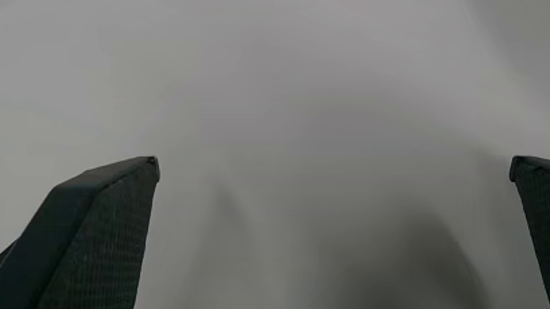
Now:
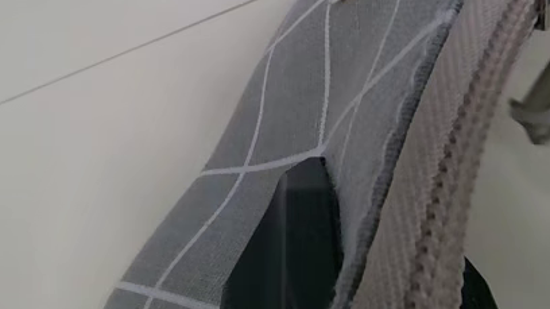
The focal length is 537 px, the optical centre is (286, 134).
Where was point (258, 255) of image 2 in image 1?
on the gripper
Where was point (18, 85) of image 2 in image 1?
out of view
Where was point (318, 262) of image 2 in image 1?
out of view
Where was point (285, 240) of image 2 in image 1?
on the gripper
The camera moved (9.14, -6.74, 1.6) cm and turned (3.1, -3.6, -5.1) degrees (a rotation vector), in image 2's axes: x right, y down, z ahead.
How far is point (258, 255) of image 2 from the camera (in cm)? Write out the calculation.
In image 1: it moves with the camera, so can't triangulate
Depth by eye ~ 7.0 cm
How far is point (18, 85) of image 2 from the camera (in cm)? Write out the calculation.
In image 1: out of view, so can't triangulate
Depth by eye ~ 25.5 cm
